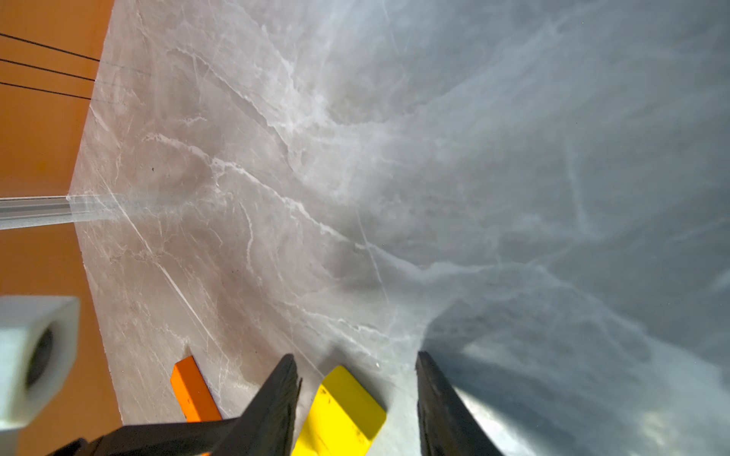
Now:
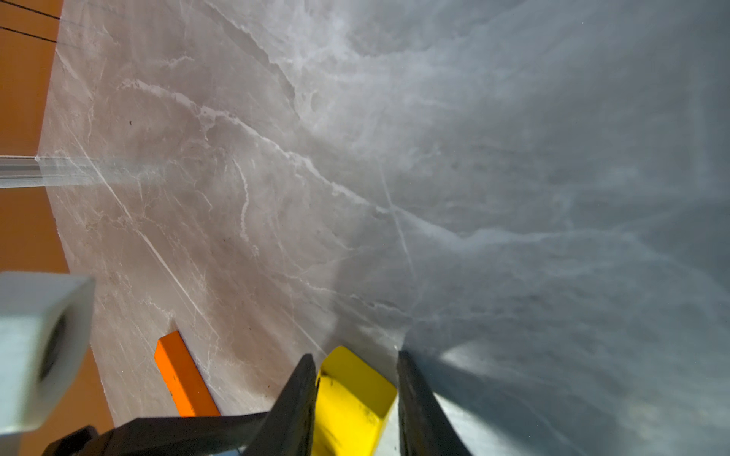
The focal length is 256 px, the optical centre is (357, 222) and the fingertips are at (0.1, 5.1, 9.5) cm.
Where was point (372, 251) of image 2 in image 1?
[353, 280]
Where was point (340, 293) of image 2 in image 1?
[330, 318]
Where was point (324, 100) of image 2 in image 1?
[311, 156]
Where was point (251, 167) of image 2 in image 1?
[254, 209]
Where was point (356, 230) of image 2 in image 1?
[340, 263]
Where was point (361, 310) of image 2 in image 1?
[348, 332]
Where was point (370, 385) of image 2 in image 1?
[360, 403]
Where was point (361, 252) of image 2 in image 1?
[345, 282]
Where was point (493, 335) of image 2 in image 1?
[452, 351]
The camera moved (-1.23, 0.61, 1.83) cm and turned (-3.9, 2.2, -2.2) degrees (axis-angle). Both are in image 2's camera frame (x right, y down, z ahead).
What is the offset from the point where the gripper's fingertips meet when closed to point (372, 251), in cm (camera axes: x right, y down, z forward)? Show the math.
In image 1: (353, 280)
Lens distortion: small
Corrected for the turn = (353, 280) rotated by (3.9, -2.2, 2.2) degrees = (341, 262)
Parallax in x = 341 - 372 = -31 px
Pixels from centre = 341 - 357 = -16 px
Depth = (focal length · move right - pixels from centre · move ahead) / parallax = (256 · (-1.23) - (-16) · 1.83) / (-31) = (-314.88 - (-29.28)) / (-31) = -285.6 / (-31) = 9.2 cm
Right of the camera = (x - centre x) · depth / focal length = (372 - 357) · 9.2 / 256 = 0.5 cm
Down from the camera = (y - centre y) · depth / focal length = (251 - 222) · 9.2 / 256 = 1.0 cm
Offset = (right, down, depth) - fingertips = (0.5, 1.0, 9.2) - (0.1, 5.1, 9.5) = (0.4, -4.1, -0.3) cm
Between the fingers? no
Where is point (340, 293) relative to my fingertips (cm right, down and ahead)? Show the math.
In image 1: (330, 318)
Lens distortion: small
Corrected for the turn = (330, 318) rotated by (3.9, -2.2, 2.2) degrees = (317, 298)
Parallax in x = 317 - 340 = -23 px
Pixels from centre = 317 - 357 = -40 px
Depth = (focal length · move right - pixels from centre · move ahead) / parallax = (256 · (-1.23) - (-40) · 1.83) / (-23) = (-314.88 - (-73.2)) / (-23) = -241.68 / (-23) = 10.5 cm
Right of the camera ≈ -0.7 cm
Down from the camera ≈ 2.7 cm
Offset = (right, down, depth) - fingertips = (-0.7, 2.7, 10.5) - (0.1, 5.1, 9.5) = (-0.8, -2.4, 1.0) cm
Between the fingers? no
